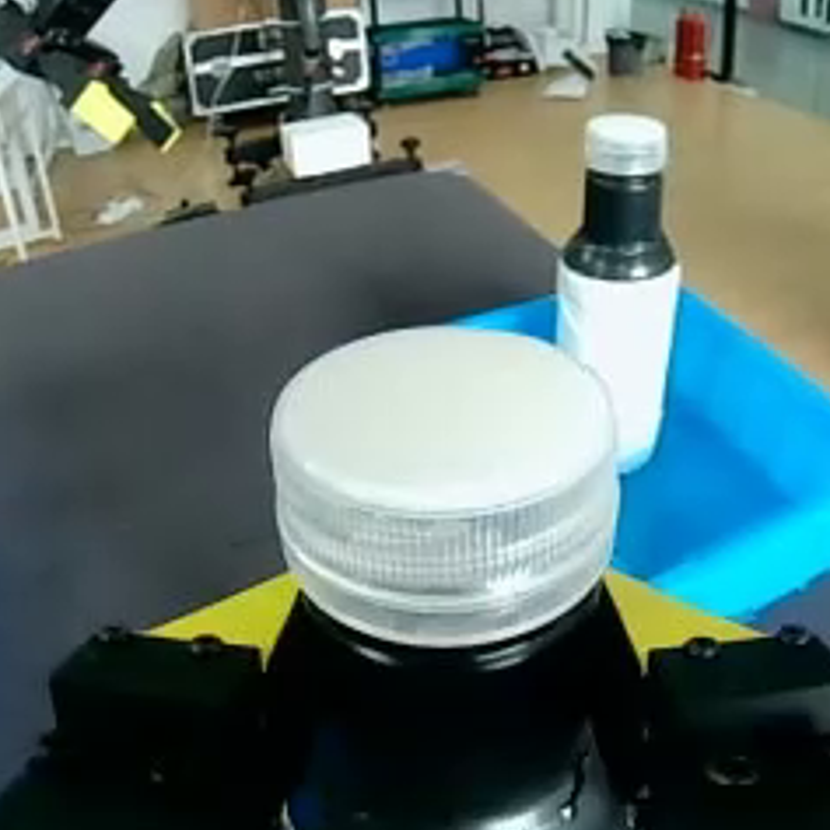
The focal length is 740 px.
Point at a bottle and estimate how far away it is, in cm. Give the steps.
Location: (618, 264)
Edge pixels: (558, 294), (677, 294)
Size in pixels = 677 − 558 = 119 px
True size ≈ 6.1 cm
Depth = focal length × true size / size in pixels = 740 × 6.1 / 119 = 37.9 cm
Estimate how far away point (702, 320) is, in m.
0.452
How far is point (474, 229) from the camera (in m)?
0.738
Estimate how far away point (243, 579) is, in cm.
36.3
